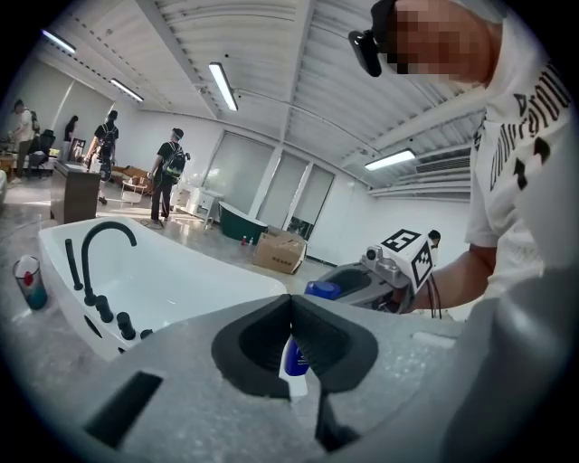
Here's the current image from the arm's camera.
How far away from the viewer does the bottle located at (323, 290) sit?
0.17 m.
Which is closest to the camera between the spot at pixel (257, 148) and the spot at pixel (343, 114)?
The spot at pixel (343, 114).
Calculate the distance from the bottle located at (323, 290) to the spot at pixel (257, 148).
4.14 m.
